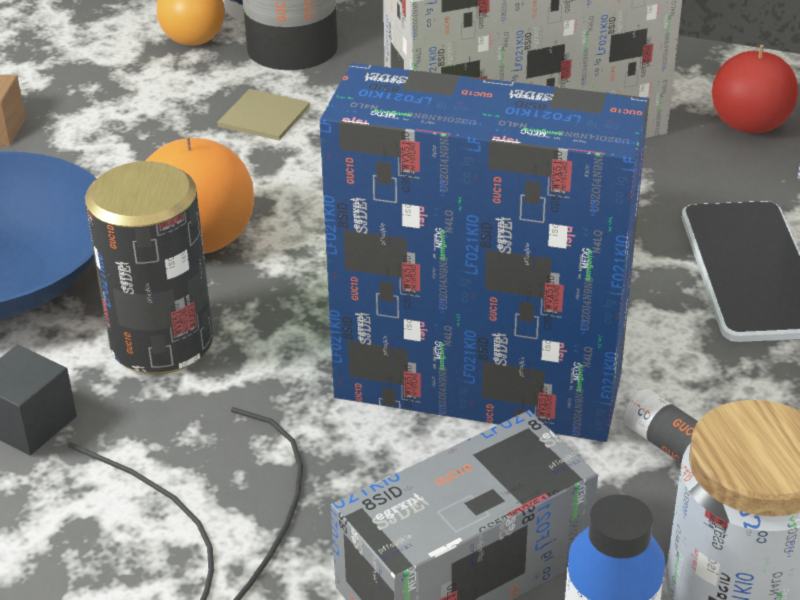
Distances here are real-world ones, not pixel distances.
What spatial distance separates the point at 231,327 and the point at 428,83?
0.242 m

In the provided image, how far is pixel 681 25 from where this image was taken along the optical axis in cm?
151.7

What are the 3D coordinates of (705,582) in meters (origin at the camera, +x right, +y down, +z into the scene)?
(0.155, 0.143, 0.785)

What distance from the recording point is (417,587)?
2.531ft

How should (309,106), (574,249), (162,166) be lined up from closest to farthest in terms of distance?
(574,249)
(162,166)
(309,106)

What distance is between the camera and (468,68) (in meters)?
1.087

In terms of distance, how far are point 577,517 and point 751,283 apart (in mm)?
279

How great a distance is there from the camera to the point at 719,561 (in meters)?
0.771

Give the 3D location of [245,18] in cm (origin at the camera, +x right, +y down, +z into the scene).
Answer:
(-12.6, -23.0, 126.7)

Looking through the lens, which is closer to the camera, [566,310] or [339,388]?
[566,310]

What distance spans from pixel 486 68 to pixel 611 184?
1.003ft

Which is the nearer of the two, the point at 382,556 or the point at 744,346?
the point at 382,556

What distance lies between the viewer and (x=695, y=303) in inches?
40.31

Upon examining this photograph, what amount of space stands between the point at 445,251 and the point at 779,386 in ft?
0.801

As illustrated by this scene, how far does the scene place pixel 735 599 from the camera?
2.563 feet

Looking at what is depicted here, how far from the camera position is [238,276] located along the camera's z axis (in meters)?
1.053

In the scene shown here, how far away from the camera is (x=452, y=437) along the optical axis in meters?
0.927
